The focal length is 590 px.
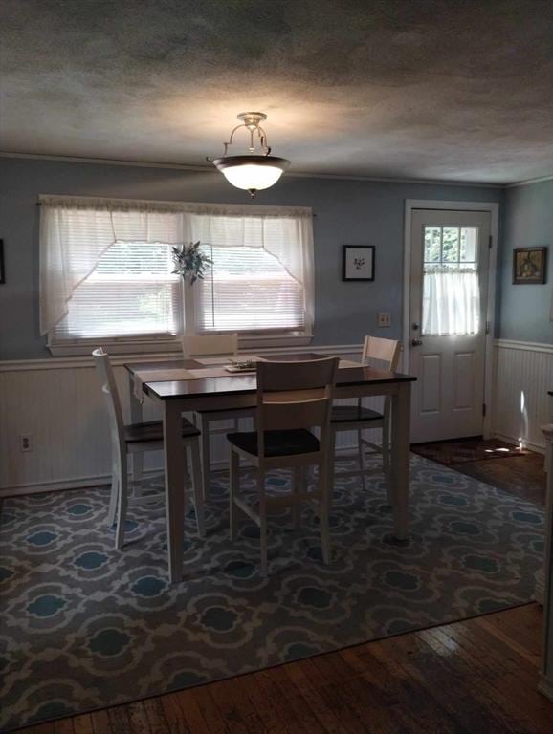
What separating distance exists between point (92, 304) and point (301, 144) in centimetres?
174

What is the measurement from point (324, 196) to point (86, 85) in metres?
2.38

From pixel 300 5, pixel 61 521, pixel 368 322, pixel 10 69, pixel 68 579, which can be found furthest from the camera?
pixel 368 322

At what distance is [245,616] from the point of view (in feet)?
8.02

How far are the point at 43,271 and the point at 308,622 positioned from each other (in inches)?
108

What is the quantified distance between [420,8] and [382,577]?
2305mm

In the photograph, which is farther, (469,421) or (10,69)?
(469,421)

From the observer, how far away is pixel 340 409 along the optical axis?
12.3 feet

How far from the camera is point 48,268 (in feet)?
12.6

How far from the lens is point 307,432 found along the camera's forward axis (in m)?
3.12

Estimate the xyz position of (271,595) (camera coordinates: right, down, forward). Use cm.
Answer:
(-2, 101, 261)

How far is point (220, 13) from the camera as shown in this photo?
72.9 inches

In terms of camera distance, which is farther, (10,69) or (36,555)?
(36,555)

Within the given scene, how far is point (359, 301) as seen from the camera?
15.7 ft

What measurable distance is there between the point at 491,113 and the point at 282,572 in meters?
2.47

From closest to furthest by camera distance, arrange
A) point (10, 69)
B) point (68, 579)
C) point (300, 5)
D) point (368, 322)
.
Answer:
1. point (300, 5)
2. point (10, 69)
3. point (68, 579)
4. point (368, 322)

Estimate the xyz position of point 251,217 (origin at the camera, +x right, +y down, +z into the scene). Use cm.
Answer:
(-19, -110, 432)

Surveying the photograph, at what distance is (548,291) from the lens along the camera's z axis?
471cm

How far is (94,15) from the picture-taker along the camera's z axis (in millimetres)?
1860

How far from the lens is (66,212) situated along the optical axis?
3.87 meters

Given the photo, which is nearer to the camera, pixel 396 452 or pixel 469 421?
pixel 396 452

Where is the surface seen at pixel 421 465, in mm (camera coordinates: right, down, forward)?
(1103, 754, 4484)

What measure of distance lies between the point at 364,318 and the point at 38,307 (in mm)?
2470
